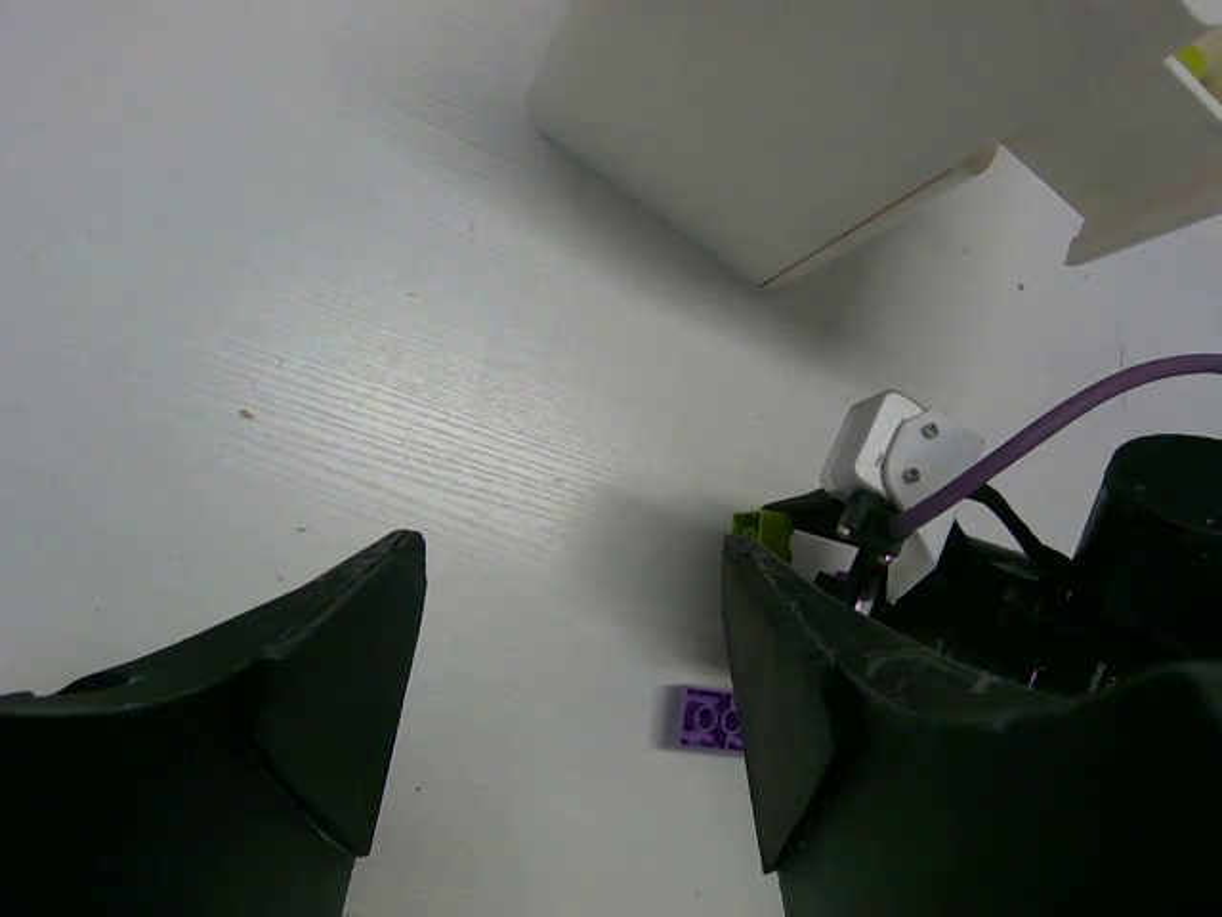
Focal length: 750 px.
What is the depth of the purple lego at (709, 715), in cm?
40.7
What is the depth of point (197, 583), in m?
0.338
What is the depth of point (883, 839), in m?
0.064
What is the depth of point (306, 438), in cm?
36.2
